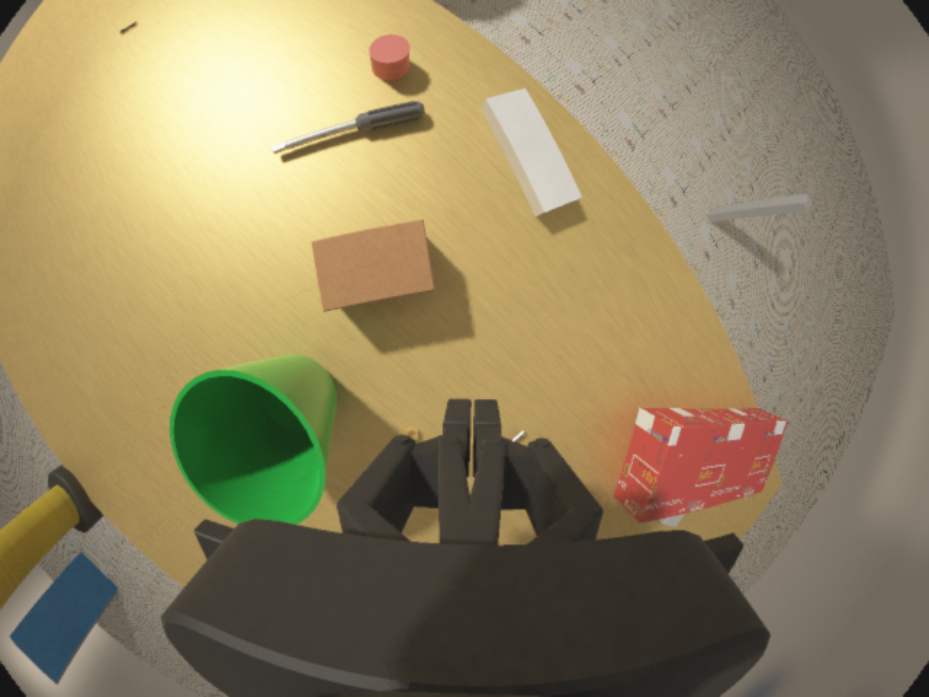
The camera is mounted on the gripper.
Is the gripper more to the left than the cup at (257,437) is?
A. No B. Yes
A.
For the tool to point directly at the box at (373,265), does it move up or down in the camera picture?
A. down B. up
B.
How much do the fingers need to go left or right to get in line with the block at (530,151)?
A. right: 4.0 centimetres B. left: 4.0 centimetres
A.
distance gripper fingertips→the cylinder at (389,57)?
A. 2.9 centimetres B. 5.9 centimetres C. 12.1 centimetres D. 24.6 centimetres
D.
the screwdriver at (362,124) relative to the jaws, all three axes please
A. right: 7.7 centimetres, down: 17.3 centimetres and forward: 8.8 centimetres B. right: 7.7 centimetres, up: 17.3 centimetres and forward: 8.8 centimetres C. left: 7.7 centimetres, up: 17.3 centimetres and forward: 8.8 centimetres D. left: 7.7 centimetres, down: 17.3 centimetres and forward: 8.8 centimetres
C.
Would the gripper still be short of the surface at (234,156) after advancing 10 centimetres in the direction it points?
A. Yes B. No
B.
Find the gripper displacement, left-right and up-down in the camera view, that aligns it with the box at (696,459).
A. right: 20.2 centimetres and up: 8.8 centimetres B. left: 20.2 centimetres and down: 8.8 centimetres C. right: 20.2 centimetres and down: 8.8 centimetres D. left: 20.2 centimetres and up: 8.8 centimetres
C.
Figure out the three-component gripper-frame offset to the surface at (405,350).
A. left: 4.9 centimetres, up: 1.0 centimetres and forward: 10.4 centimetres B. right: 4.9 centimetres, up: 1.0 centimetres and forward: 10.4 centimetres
A.
